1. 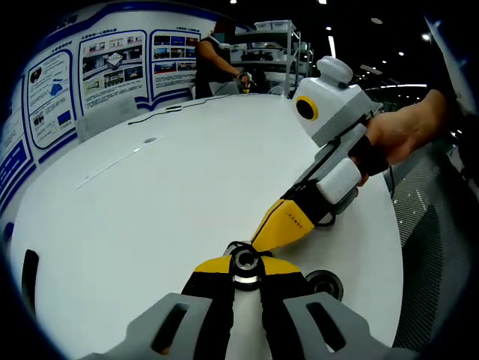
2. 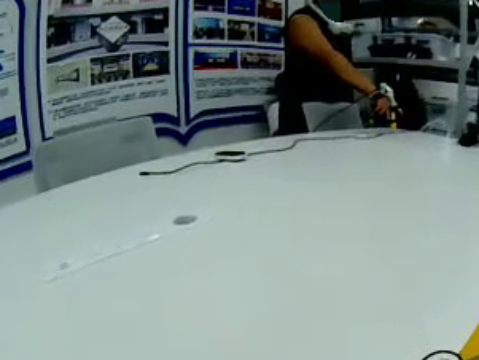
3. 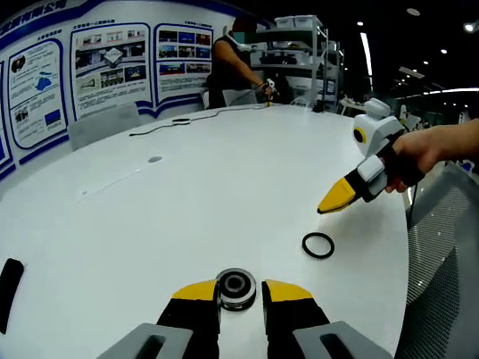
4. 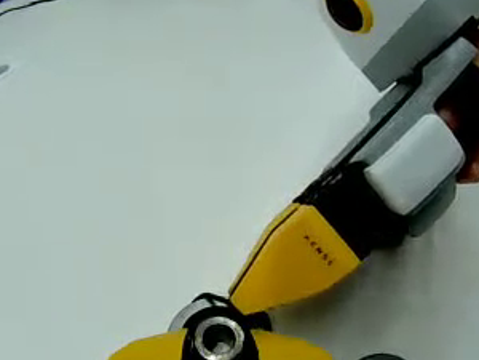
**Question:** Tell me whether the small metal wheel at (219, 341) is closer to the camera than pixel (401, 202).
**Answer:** No

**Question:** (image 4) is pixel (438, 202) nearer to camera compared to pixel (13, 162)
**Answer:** Yes

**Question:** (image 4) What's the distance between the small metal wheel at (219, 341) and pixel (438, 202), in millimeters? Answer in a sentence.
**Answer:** It comes to 101 millimetres.

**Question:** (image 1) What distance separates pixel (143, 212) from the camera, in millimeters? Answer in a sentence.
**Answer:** I'd estimate 182 millimetres.

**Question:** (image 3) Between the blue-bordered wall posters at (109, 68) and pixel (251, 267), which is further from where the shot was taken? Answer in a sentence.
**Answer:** The blue-bordered wall posters at (109, 68) are the farther one.

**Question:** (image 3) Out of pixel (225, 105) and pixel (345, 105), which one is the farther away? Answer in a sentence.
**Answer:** Pixel (345, 105) is further away.

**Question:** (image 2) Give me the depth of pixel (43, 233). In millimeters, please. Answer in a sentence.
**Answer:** The depth is 575 millimetres.

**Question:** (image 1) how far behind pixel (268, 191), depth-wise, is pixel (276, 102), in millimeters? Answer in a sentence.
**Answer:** Pixel (276, 102) is farther by 712 millimetres.

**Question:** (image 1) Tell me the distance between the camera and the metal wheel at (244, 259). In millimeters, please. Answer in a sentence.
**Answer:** I'd say 129 millimetres.

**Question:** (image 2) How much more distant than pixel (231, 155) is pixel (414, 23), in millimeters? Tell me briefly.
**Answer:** 2419 millimetres farther.

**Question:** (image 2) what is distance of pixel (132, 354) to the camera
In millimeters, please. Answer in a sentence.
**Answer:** I'd estimate 260 millimetres.

